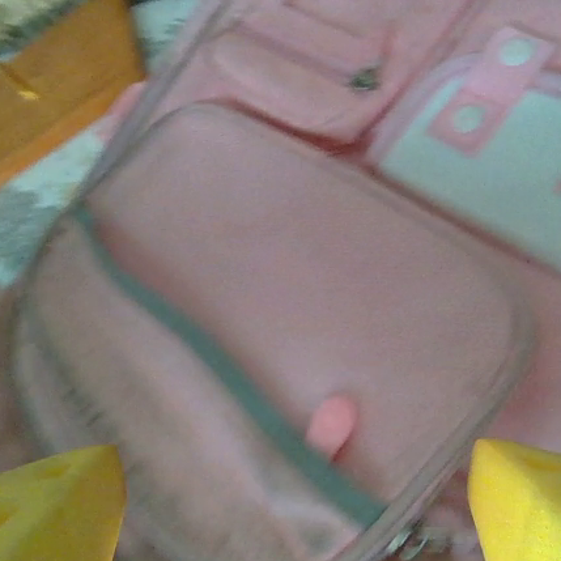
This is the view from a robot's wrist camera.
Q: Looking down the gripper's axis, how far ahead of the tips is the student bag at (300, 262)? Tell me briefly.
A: Estimated 12.5 centimetres.
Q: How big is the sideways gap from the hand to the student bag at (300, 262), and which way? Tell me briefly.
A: 0.4 centimetres right.
